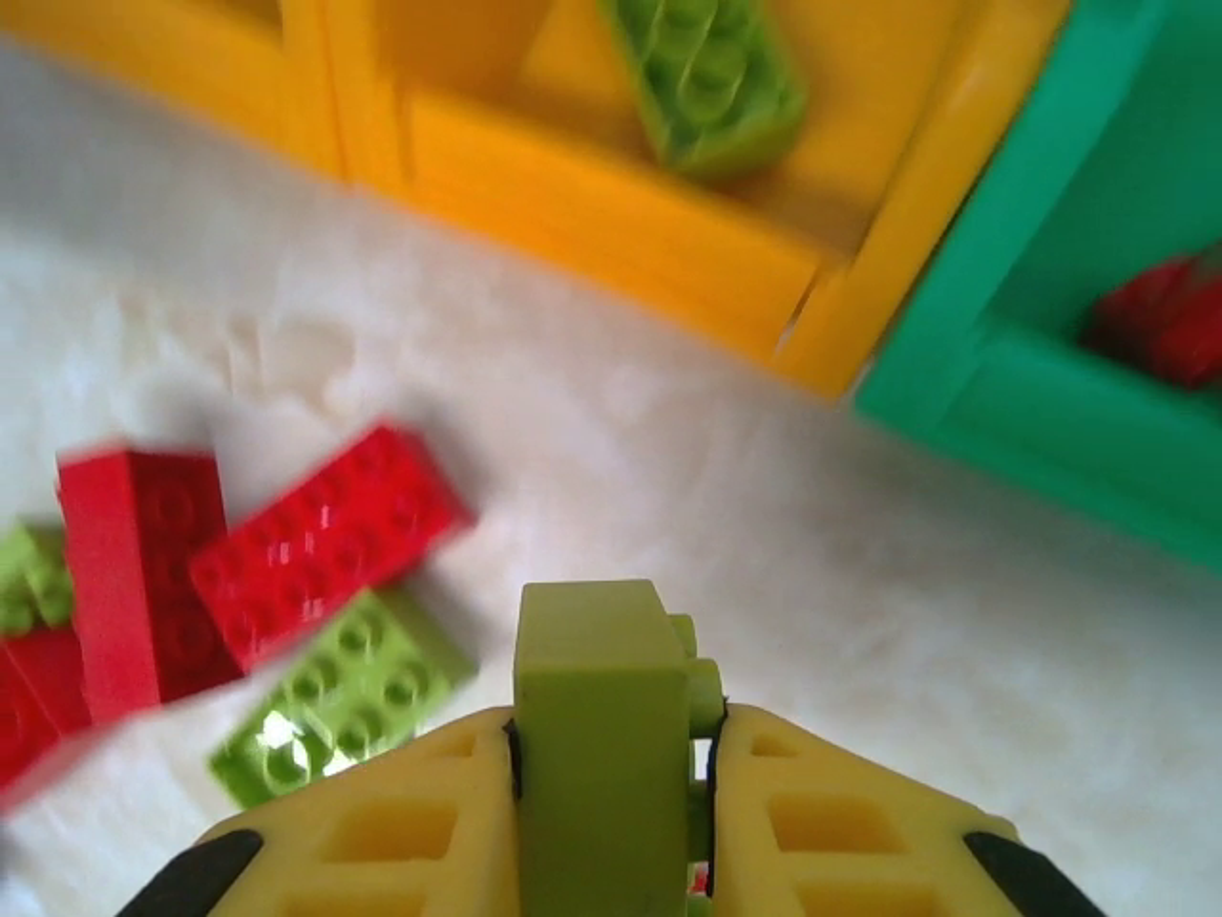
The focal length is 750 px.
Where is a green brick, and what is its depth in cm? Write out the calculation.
Position in the image: (711, 77)
Edge pixels: (636, 100), (778, 49)
Span in the image = √((778 - 636)² + (100 - 49)²) = 151 px
True span ≈ 3.2 cm
Distance = focal length · true span / span in the image = 750 · 3.2 / 151 = 15.9 cm
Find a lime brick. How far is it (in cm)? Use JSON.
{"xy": [596, 717], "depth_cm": 8.2}
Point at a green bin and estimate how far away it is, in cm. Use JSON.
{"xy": [993, 373], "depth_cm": 13.2}
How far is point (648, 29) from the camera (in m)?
0.169
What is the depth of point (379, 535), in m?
0.176
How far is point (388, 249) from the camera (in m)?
0.202
